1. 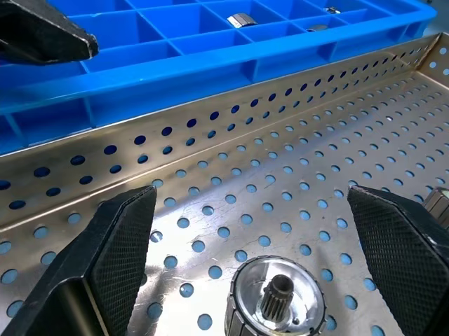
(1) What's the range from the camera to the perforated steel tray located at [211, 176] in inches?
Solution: 6.9 in
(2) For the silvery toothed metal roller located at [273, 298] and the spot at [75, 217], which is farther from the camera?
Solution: the spot at [75, 217]
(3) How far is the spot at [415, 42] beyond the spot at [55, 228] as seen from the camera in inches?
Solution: 4.8 in
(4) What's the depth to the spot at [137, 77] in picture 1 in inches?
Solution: 5.0 in
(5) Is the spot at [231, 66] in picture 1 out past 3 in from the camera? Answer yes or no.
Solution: yes
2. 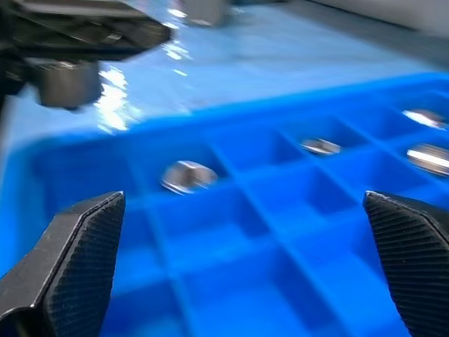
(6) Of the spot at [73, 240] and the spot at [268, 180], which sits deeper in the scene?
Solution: the spot at [268, 180]
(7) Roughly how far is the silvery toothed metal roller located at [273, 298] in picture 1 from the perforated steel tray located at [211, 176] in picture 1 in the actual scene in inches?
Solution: 3.7 in
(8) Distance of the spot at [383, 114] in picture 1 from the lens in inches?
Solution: 9.7 in
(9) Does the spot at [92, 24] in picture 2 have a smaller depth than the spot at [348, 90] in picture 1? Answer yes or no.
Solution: yes
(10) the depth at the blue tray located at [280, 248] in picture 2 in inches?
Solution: 6.5 in
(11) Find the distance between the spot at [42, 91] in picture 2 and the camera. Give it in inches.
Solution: 6.8 in
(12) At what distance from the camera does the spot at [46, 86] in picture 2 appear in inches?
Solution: 6.7 in
